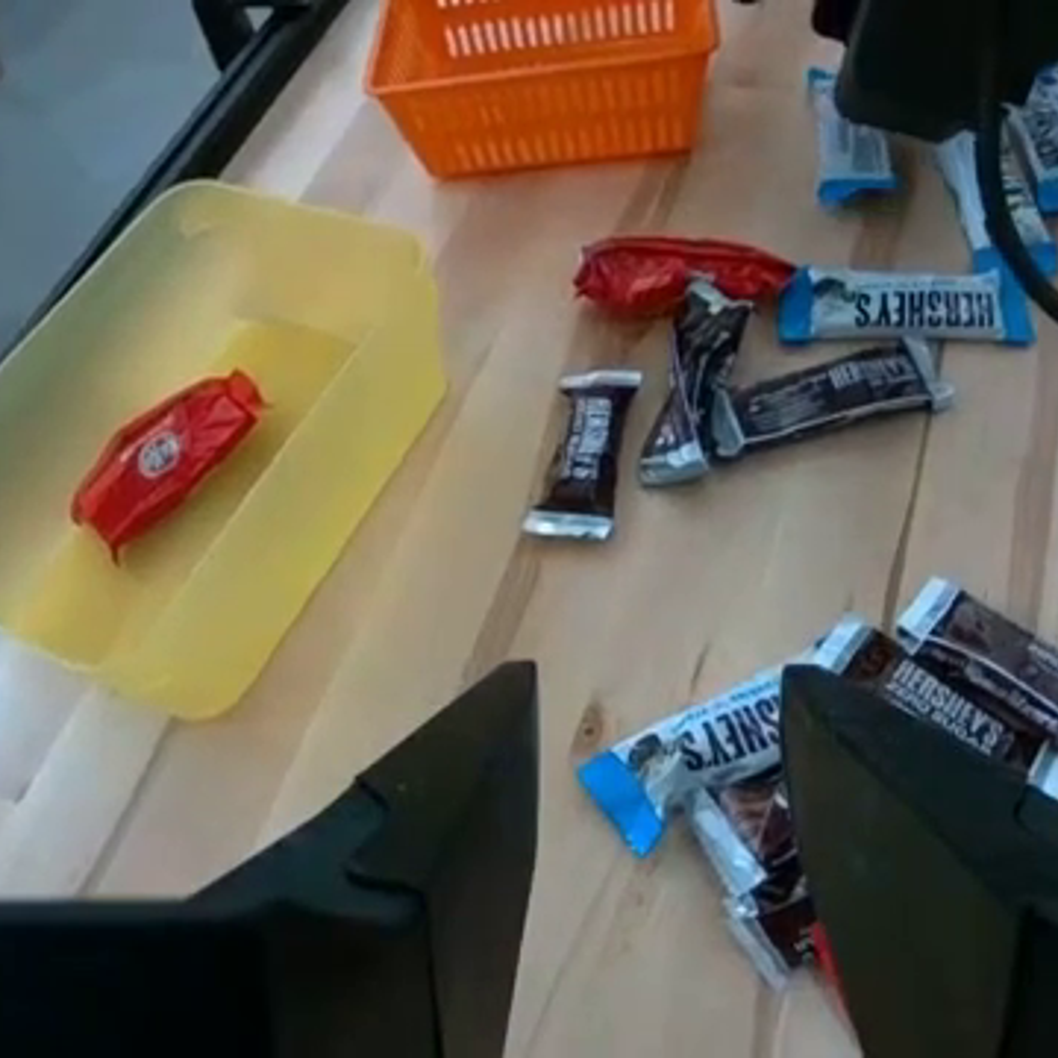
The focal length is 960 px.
Q: Excluding the object nearer the right edge of the view, which one remains, the dark brown candy bar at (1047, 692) or the red wrapper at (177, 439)?
A: the red wrapper
Q: If you need the shorter item, which of the red wrapper or the yellow tray at (257, 283) should you not choose?
A: the yellow tray
Q: For the shortest reach from an image edge to the dark brown candy bar, should the arm enter from the right or left edge?
A: right
Q: Would the claim that the dark brown candy bar is larger than the yellow tray at (257, 283) be incorrect for the real objects?
A: yes
Q: Pushing the yellow tray at (257, 283) from its left side in the image, would it travel toward the middle or the edge of the photo?
A: the middle
Q: If the red wrapper were pushed sideways toward the image's nearest edge, would it go left or right?
A: left
